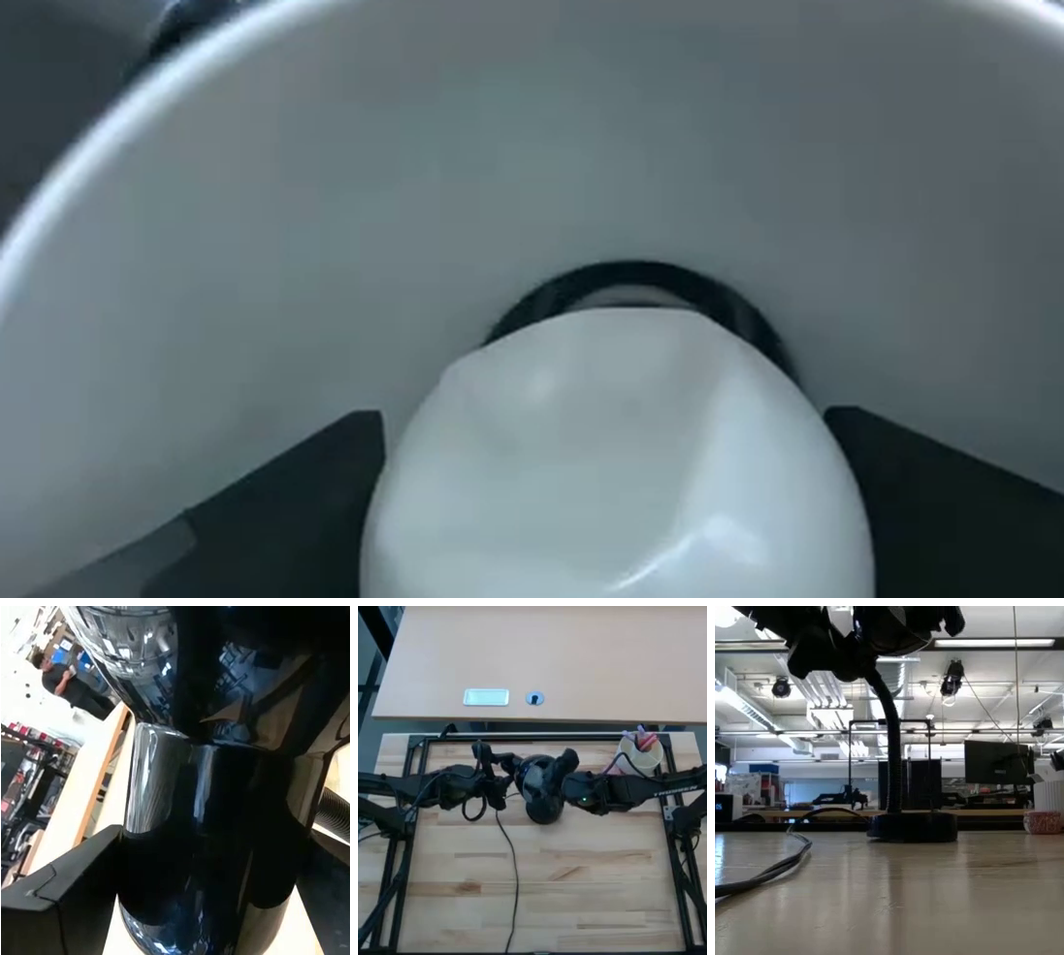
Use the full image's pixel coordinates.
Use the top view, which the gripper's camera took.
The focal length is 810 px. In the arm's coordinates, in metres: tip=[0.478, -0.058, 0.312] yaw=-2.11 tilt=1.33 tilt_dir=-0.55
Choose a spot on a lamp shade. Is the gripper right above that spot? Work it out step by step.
Lamp shade: at (135, 238)
Where the gripper would land: (633, 452)
Offset right in the image ≈ -0.056 m
Offset up in the image ≈ -0.007 m (measured in the arm's xy plane; from this camera angle, the point appears above the landing spot)
Image right, in the arm's axes = (cos(yaw), sin(yaw)) = (cos(-2.11), sin(-2.11)) = (-0.513, -0.858)
Image up, in the arm's axes = (-sin(yaw), cos(yaw)) = (0.858, -0.513)
Move = offset right · image right + offset up · image up = -0.056 · (-0.513, -0.858) + (-0.007) · (0.858, -0.513) = (0.023, 0.052) m
Target = tip + move = (0.478, -0.058) + (0.023, 0.052) = (0.501, -0.006) m
Length of the move = √(0.023² + 0.052²) = 0.057 m
Lined up (within 0.02 m)? 0.057 ≥ 0.02, so no
